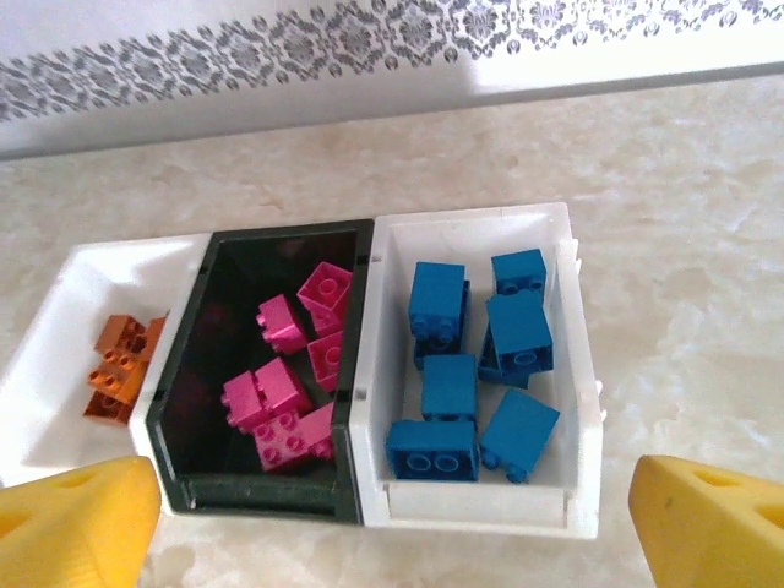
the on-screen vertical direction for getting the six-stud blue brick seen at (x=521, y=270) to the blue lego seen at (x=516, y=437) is down
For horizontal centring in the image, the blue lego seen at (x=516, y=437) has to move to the left.
